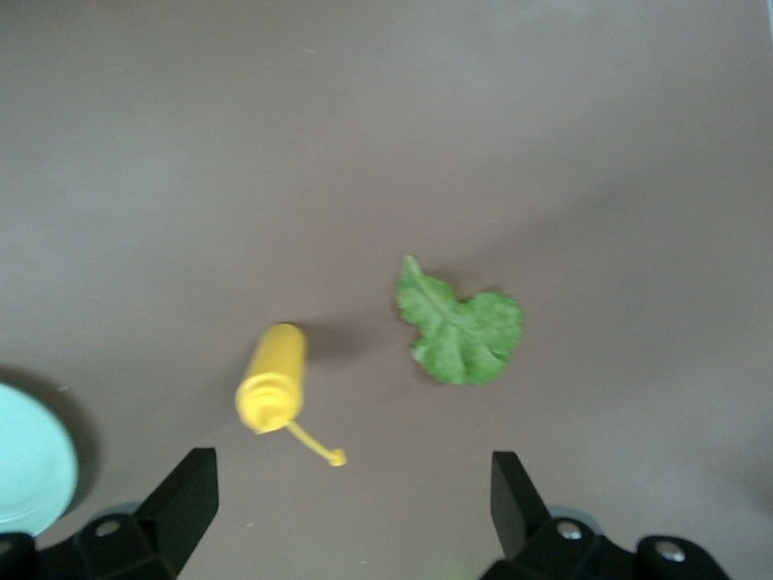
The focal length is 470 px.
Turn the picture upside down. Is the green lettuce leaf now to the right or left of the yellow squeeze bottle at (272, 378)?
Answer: left
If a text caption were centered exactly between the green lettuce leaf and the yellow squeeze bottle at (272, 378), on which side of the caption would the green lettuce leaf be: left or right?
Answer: right
